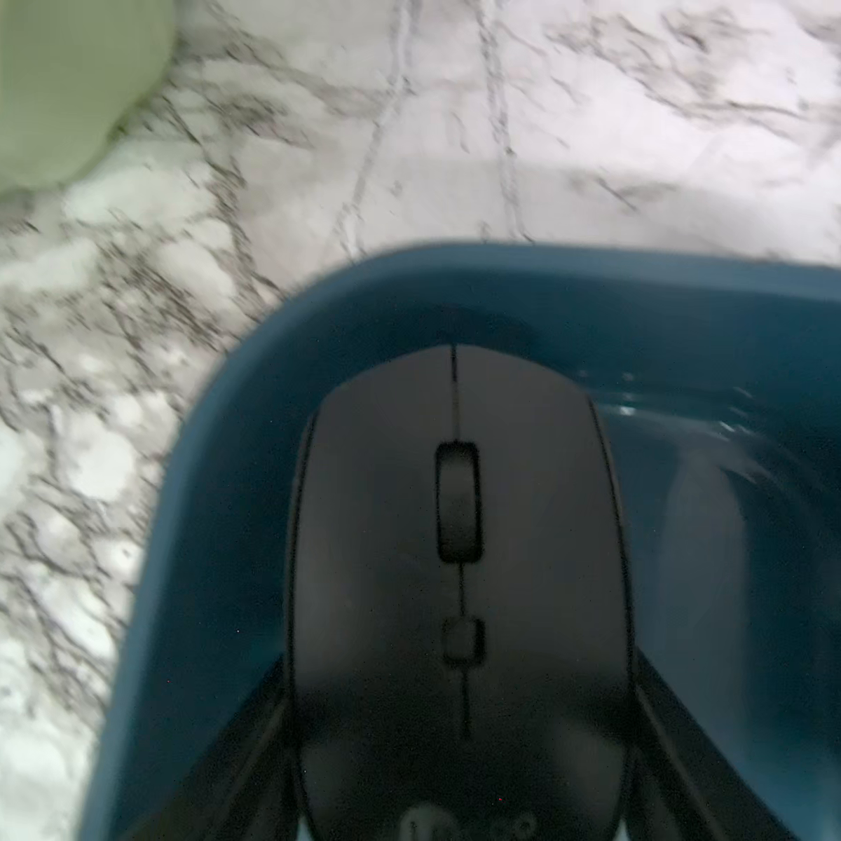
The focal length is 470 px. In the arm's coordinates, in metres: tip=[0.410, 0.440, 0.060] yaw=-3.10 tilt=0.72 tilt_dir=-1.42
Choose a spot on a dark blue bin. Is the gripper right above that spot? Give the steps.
Dark blue bin: at (825, 512)
Where the gripper would land: (487, 639)
Error right in the picture ≈ 0.094 m
Error up in the picture ≈ 0.033 m
Picture right, in the arm's axes = (cos(yaw), sin(yaw)) = (cos(-3.10), sin(-3.10)) = (-0.999, -0.042)
Picture up, in the arm's axes = (-sin(yaw), cos(yaw)) = (0.042, -0.999)
Move = error right * picture right + error up * picture up = 0.094 * (-0.999, -0.042) + 0.033 * (0.042, -0.999) = (-0.093, -0.037) m
Target = tip + move = (0.410, 0.440) + (-0.093, -0.037) = (0.317, 0.403) m
Distance to move = sqrt((-0.093)^2 + (-0.037)^2) = 0.100 m
Lined up (within 0.02 m)? 0.100 >= 0.02, so no
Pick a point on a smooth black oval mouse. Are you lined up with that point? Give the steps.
Smooth black oval mouse: at (460, 605)
Where the gripper would land: (487, 639)
Error right in the picture ≈ 0.001 m
Error up in the picture ≈ 0.017 m
Picture right, in the arm's axes = (cos(yaw), sin(yaw)) = (cos(-3.10), sin(-3.10)) = (-0.999, -0.042)
Picture up, in the arm's axes = (-sin(yaw), cos(yaw)) = (0.042, -0.999)
Move = error right * picture right + error up * picture up = 0.001 * (-0.999, -0.042) + 0.017 * (0.042, -0.999) = (0.000, -0.017) m
Target = tip + move = (0.410, 0.440) + (0.000, -0.017) = (0.410, 0.423) m
Distance to move = sqrt(0.000^2 + (-0.017)^2) = 0.017 m
Lined up (within 0.02 m)? 0.017 < 0.02, so yes
